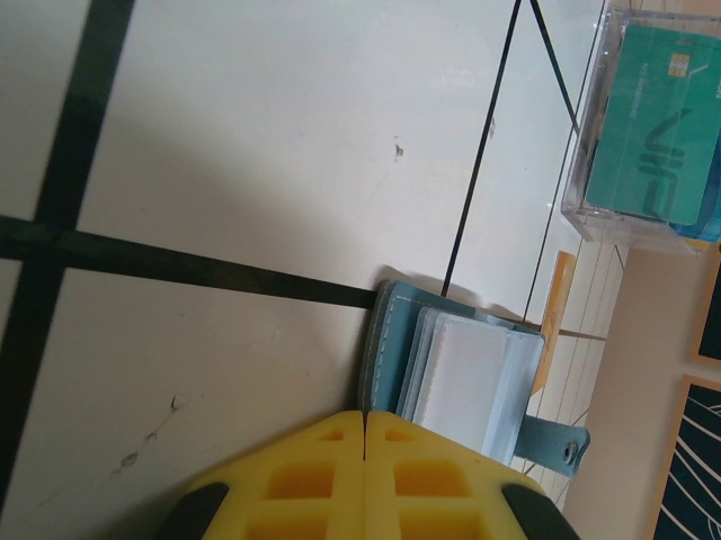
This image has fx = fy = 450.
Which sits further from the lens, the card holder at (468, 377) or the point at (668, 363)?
point at (668, 363)
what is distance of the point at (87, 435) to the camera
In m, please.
0.052
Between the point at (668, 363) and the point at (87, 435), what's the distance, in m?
0.754
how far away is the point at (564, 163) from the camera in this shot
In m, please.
0.213
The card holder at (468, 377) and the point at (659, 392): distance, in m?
0.654
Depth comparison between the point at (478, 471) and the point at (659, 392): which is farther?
point at (659, 392)
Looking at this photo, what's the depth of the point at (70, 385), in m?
0.049
